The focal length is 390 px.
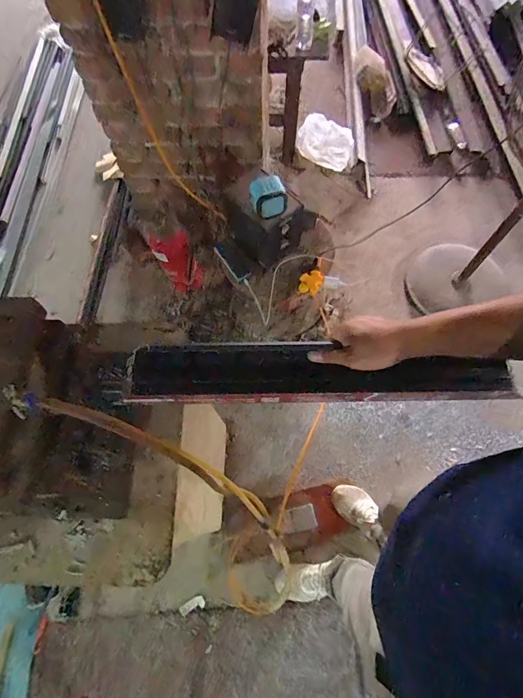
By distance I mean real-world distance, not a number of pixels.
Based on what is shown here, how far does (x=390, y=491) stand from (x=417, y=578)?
3.332ft

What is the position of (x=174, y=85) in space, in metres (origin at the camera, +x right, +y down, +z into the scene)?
(-0.243, -0.737, 1.083)

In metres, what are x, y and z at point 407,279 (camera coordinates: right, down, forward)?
(0.668, -0.316, 1.776)

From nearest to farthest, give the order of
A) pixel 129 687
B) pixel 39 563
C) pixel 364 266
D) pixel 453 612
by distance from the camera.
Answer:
pixel 453 612, pixel 39 563, pixel 129 687, pixel 364 266

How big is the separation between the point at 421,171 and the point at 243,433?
1.719 m

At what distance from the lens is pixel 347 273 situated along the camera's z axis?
176.4 cm

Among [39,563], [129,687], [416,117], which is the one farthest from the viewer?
[416,117]

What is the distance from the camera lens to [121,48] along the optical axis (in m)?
0.997

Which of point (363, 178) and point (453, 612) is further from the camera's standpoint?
point (363, 178)

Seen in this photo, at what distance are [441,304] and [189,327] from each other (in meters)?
1.150

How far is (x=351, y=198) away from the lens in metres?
2.066

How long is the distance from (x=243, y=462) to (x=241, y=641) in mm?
564

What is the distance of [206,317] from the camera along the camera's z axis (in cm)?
160.6

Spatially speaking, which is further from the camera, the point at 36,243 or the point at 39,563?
the point at 36,243

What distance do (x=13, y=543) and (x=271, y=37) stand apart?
176.4cm

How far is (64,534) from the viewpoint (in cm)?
59.0

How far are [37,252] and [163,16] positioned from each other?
1.449 m

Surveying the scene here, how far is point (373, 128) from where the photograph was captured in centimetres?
218.7

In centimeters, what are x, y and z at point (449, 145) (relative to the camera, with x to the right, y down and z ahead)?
(105.3, -113.5, 216.7)

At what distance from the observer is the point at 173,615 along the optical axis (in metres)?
1.285

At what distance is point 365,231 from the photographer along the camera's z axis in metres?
1.967

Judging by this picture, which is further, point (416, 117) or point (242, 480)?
point (416, 117)

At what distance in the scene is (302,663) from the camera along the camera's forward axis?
1.264 meters
